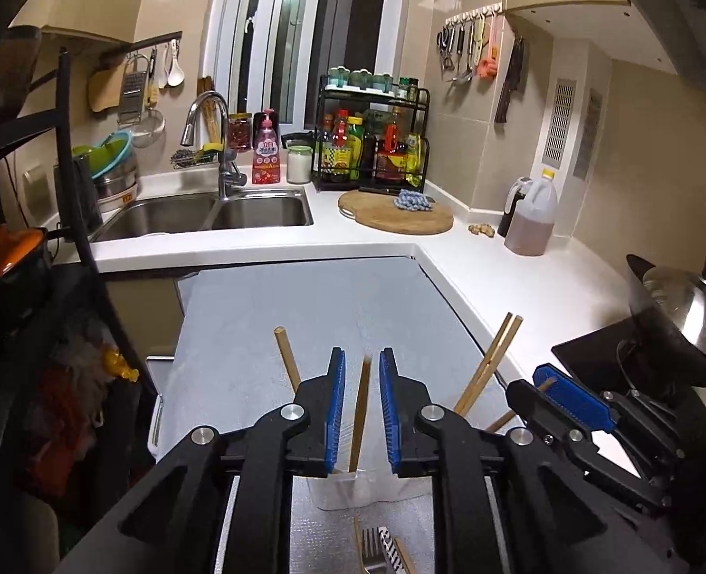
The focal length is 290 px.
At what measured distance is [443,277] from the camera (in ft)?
1.87

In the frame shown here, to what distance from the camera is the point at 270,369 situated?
1.323 ft

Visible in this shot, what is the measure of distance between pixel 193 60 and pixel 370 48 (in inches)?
27.42

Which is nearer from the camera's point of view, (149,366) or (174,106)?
(149,366)

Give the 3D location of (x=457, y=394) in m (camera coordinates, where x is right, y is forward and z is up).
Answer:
(0.152, 0.388, -0.158)

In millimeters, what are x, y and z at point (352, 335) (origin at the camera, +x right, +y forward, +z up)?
(-1, 476, -79)

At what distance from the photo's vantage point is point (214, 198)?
0.91 meters

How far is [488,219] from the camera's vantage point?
0.81 m

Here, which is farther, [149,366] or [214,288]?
[149,366]

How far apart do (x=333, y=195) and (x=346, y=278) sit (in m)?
0.43

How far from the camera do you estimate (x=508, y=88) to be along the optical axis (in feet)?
1.88

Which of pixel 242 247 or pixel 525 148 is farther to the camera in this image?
pixel 525 148

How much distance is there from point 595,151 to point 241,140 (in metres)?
1.22

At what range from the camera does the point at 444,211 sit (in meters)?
0.85

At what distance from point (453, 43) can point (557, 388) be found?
105.0 cm

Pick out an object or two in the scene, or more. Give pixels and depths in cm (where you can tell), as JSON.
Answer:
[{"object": "wok", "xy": [685, 316]}, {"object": "clear plastic container", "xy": [357, 489]}, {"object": "wooden chopstick", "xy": [361, 416]}, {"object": "sink", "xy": [219, 214], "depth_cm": 81.7}, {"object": "grey mat", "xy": [314, 316], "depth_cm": 50.5}]

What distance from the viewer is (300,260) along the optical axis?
2.101ft

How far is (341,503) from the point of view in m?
0.25
